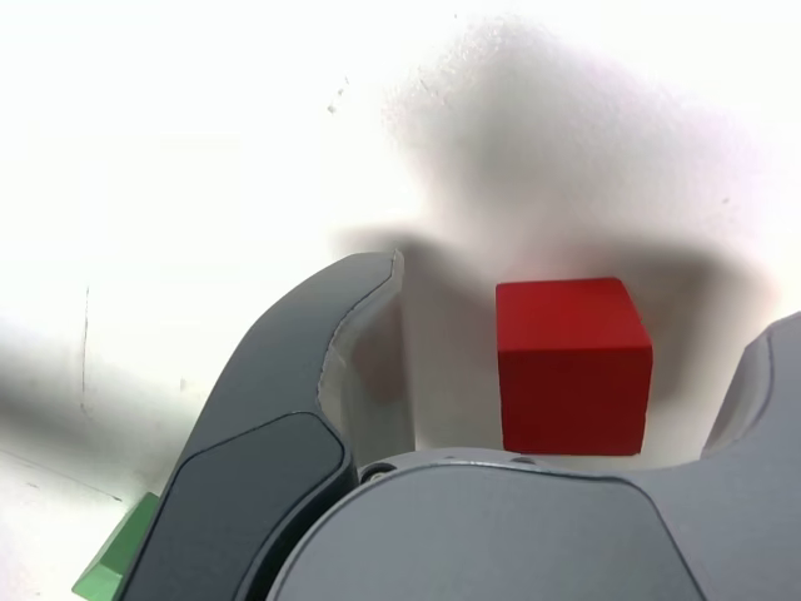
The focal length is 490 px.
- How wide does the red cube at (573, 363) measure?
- Something like 4.0 centimeters.
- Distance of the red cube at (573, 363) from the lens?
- Its depth is about 13.0 centimeters.
